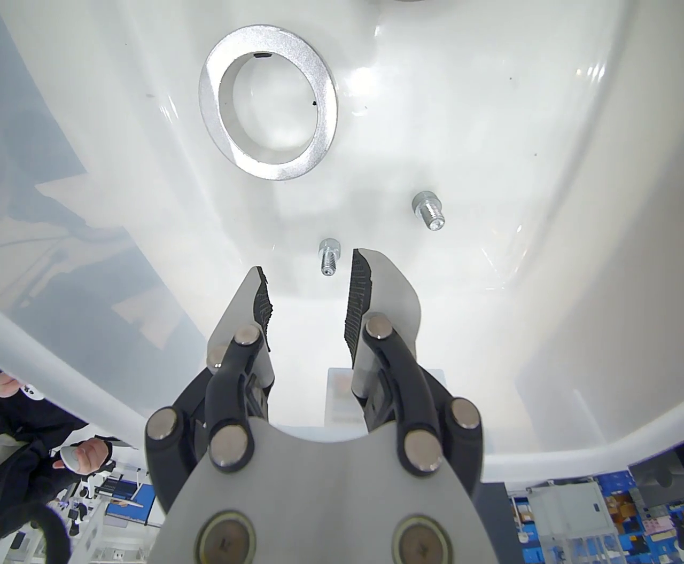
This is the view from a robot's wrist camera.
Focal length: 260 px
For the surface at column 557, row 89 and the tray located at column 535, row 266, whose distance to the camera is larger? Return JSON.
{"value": "tray located at column 535, row 266"}
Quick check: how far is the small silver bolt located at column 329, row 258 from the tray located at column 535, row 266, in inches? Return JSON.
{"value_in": 4.8}
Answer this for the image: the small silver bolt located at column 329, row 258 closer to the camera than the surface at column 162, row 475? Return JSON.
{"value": false}
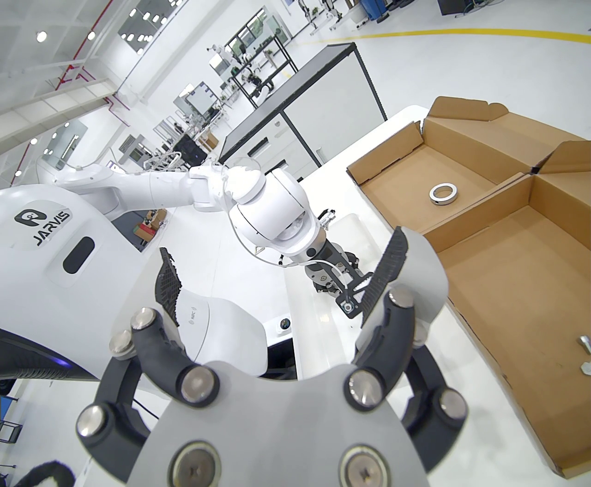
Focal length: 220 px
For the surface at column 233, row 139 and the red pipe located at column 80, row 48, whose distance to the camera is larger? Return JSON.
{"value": "red pipe located at column 80, row 48"}
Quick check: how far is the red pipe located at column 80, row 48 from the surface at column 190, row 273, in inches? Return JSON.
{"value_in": 225.7}
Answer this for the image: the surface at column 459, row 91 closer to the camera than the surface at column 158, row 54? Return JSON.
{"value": true}
